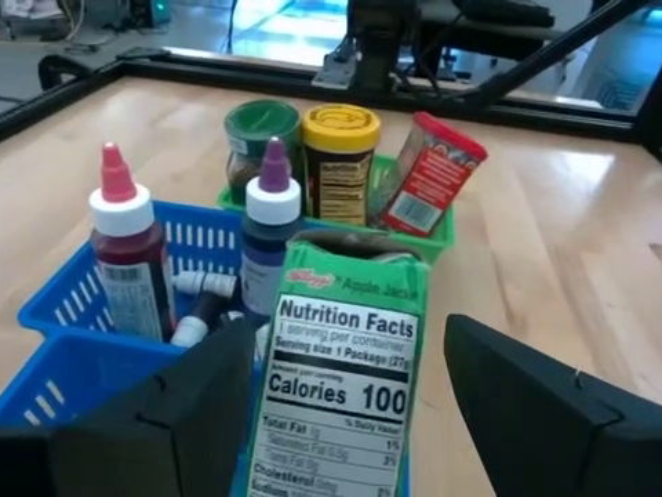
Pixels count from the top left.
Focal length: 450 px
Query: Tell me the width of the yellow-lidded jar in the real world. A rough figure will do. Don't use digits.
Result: Four centimetres.
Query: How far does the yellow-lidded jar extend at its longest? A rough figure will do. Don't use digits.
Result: Seven centimetres.
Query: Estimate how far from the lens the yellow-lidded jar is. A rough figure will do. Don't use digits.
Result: Twenty-six centimetres.
